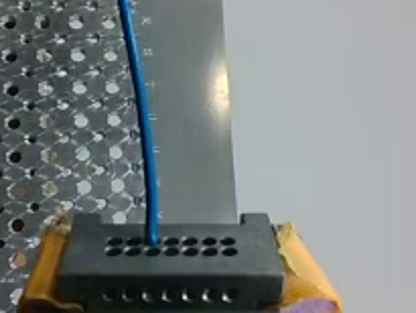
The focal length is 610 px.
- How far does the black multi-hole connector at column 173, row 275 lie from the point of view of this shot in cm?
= 10.7
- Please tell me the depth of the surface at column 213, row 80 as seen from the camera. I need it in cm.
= 38.1
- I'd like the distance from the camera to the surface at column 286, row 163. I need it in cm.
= 40.0
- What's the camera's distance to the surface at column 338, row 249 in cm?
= 40.7
